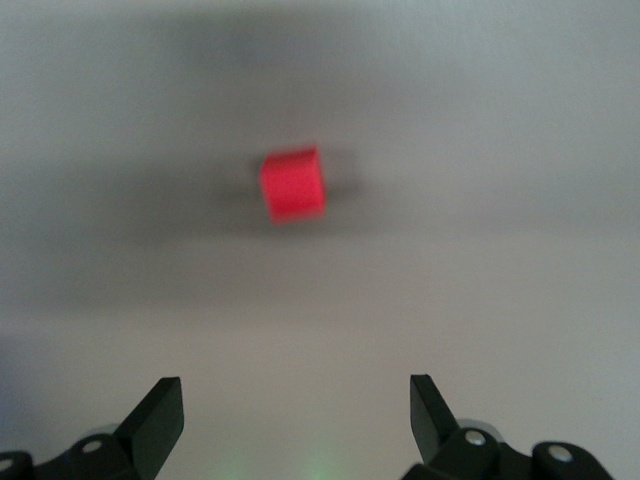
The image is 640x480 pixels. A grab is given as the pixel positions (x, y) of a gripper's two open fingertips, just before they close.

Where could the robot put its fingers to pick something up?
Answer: [[257, 184], [338, 170]]

